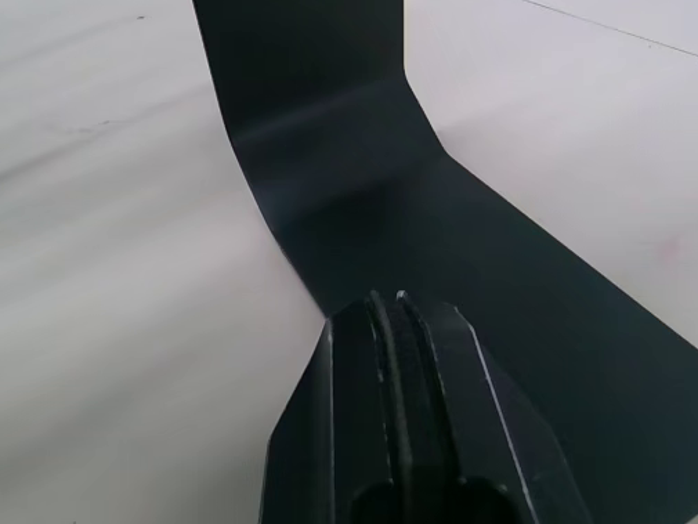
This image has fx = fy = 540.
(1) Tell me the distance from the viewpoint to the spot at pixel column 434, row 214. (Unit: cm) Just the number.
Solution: 12.8
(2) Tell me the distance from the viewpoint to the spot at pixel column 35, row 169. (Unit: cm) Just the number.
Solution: 16.1
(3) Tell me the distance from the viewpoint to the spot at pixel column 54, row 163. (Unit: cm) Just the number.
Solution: 16.2
